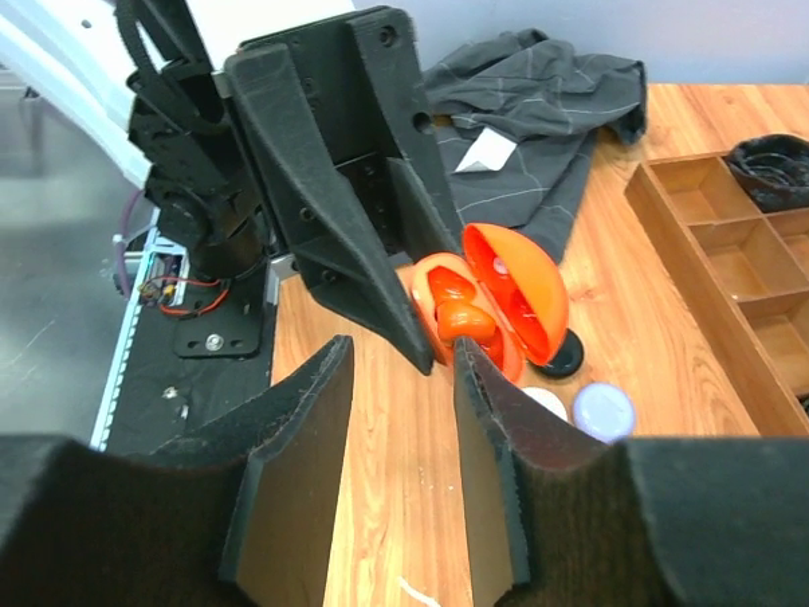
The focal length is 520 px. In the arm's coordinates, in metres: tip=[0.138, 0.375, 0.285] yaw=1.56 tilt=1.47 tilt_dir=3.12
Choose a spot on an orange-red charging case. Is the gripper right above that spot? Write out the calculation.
Orange-red charging case: pixel (505, 277)
Spot straight below the gripper: (383, 524)
Offset right in the picture: about 0.029 m
Offset up in the picture: about 0.020 m
Picture right, in the arm's axes = (cos(yaw), sin(yaw)) = (cos(1.56), sin(1.56)) = (0.011, 1.000)
Picture up, in the arm's axes = (-sin(yaw), cos(yaw)) = (-1.000, 0.011)
Move = offset right * picture right + offset up * picture up = 0.029 * (0.011, 1.000) + 0.020 * (-1.000, 0.011) = (-0.020, 0.029) m
Target = tip + move = (0.138, 0.375) + (-0.020, 0.029) = (0.118, 0.404) m
Length of the move = sqrt((-0.020)^2 + 0.029^2) = 0.035 m
Lined up (within 0.02 m)? 0.035 >= 0.02, so no
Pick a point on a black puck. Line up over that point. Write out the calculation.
Black puck: pixel (568, 359)
Spot straight below the gripper: (383, 524)
Offset right in the picture: about 0.147 m
Offset up in the picture: about 0.126 m
Picture right, in the arm's axes = (cos(yaw), sin(yaw)) = (cos(1.56), sin(1.56)) = (0.011, 1.000)
Picture up, in the arm's axes = (-sin(yaw), cos(yaw)) = (-1.000, 0.011)
Move = offset right * picture right + offset up * picture up = 0.147 * (0.011, 1.000) + 0.126 * (-1.000, 0.011) = (-0.124, 0.148) m
Target = tip + move = (0.138, 0.375) + (-0.124, 0.148) = (0.014, 0.523) m
Length of the move = sqrt((-0.124)^2 + 0.148^2) = 0.193 m
Lined up before moving (within 0.02 m)? 0.193 >= 0.02, so no
